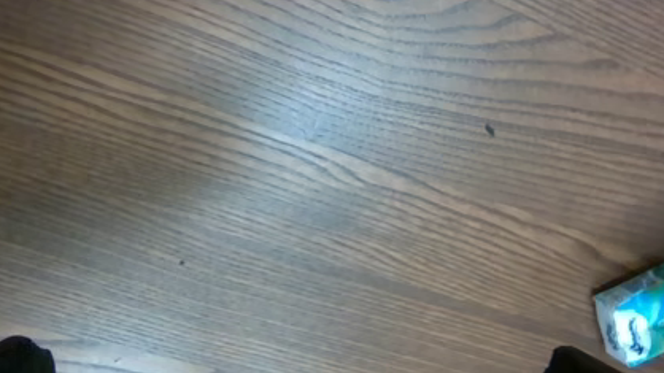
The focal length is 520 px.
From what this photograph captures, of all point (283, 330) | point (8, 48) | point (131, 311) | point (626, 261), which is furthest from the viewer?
point (626, 261)

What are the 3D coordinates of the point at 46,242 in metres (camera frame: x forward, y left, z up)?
(0.293, 0.169, -0.033)

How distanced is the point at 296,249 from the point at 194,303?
7.3 cm

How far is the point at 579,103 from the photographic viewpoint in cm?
36.7

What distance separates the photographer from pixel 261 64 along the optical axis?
306 mm

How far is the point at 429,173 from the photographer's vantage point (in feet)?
1.141

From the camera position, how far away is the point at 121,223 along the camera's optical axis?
302 mm

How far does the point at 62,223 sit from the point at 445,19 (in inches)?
10.45

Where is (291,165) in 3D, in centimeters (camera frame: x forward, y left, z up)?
(32.2, 2.6, 1.3)

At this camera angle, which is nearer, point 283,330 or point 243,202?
point 243,202

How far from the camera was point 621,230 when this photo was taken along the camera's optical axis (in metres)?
0.397

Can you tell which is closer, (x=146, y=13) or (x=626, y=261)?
(x=146, y=13)

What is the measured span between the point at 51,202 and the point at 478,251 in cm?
28.0

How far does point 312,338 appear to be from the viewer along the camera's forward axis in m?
0.349

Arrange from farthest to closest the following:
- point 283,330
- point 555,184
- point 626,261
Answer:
point 626,261, point 555,184, point 283,330

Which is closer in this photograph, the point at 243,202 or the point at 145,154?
the point at 145,154

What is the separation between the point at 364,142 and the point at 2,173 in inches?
8.49

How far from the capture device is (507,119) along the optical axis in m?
0.355

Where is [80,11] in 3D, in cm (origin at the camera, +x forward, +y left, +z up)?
(27.5, 14.0, 9.7)

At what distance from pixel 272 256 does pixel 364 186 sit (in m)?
0.075

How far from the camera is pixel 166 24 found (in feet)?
0.944

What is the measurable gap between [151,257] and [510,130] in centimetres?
25.0

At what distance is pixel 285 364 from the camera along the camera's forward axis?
34.7cm
